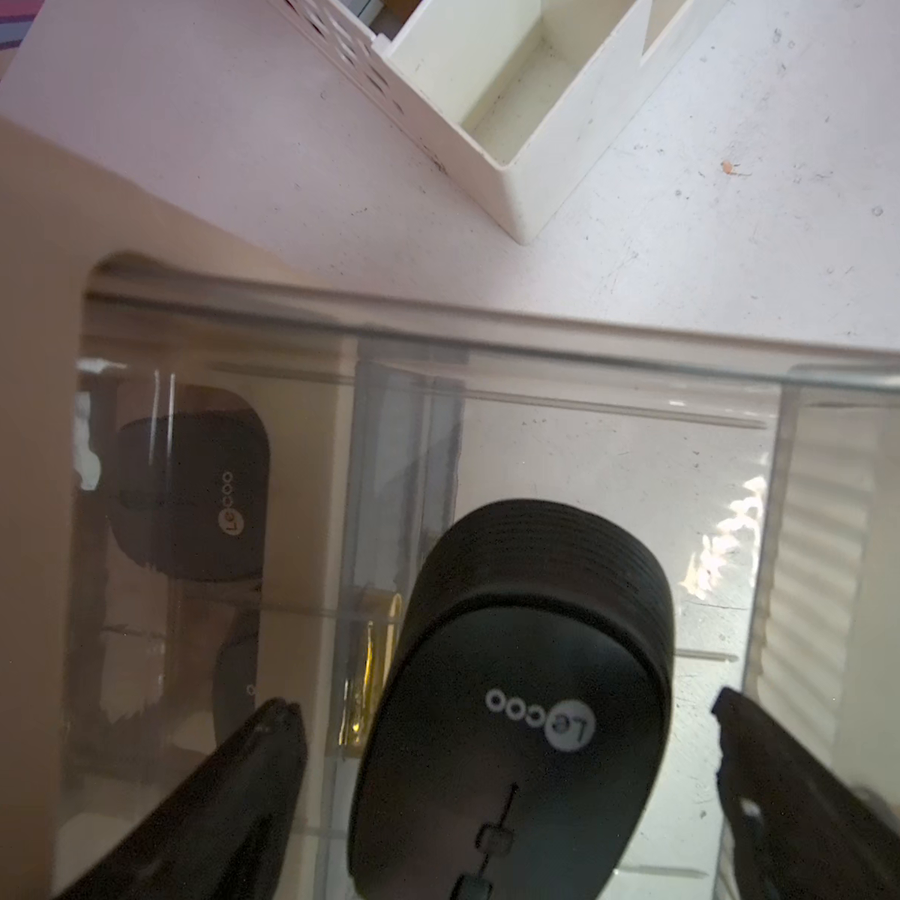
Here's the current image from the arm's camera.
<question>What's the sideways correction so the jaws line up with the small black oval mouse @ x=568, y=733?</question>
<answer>0.012 m right to line up with the small black oval mouse @ x=568, y=733.</answer>
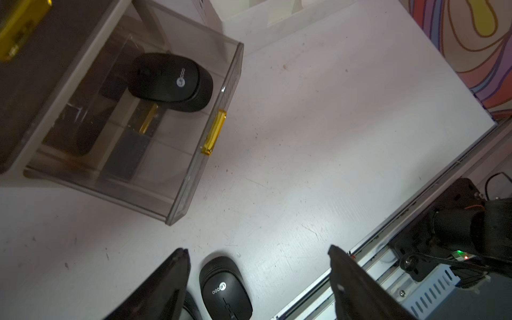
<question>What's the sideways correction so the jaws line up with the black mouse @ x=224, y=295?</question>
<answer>0.046 m left to line up with the black mouse @ x=224, y=295.</answer>
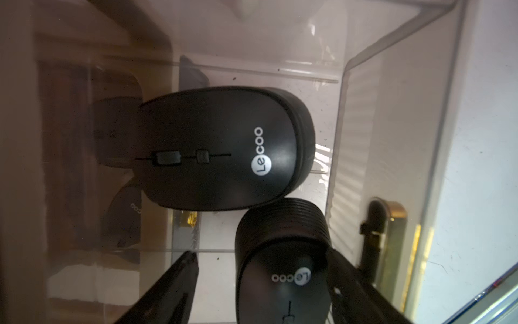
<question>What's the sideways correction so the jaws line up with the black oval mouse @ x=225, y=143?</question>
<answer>0.016 m left to line up with the black oval mouse @ x=225, y=143.</answer>
